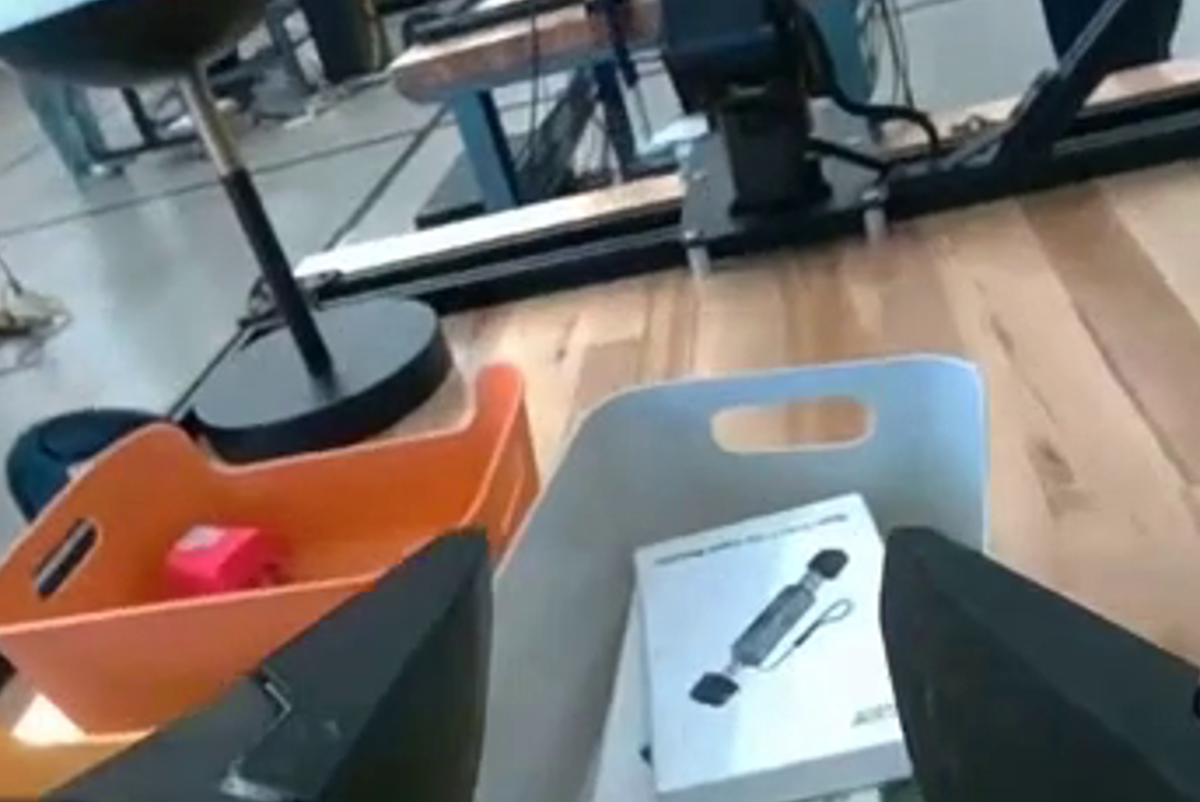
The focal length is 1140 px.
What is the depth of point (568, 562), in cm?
38.6
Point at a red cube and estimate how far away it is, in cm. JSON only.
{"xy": [211, 558], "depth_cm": 48.3}
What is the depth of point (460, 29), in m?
1.90
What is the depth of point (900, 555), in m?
0.10
